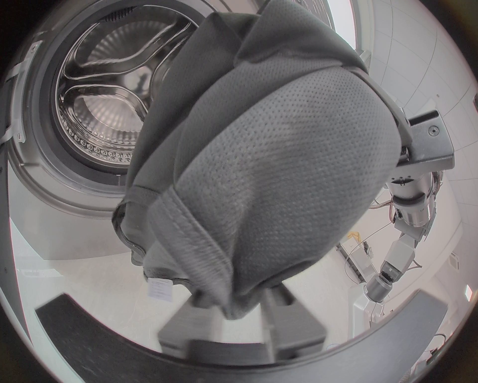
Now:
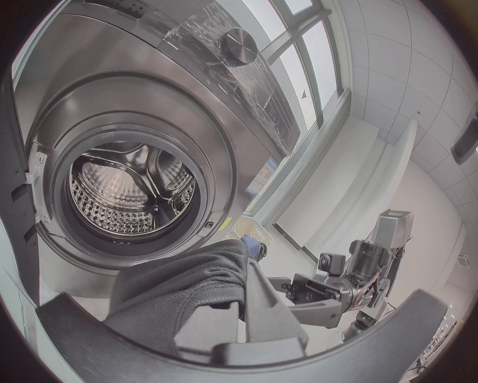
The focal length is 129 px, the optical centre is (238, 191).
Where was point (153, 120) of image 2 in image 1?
out of view
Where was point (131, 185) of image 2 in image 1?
[131, 115]
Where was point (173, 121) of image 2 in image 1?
out of view
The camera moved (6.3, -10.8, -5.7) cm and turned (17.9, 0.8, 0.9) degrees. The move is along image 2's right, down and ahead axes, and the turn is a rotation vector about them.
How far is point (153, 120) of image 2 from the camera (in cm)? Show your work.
In image 1: out of view, so can't triangulate
Depth by eye ~ 14.5 cm
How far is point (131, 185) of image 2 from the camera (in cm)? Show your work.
In image 1: (131, 115)
Lens distortion: too large to triangulate
Depth by eye ~ 41.2 cm
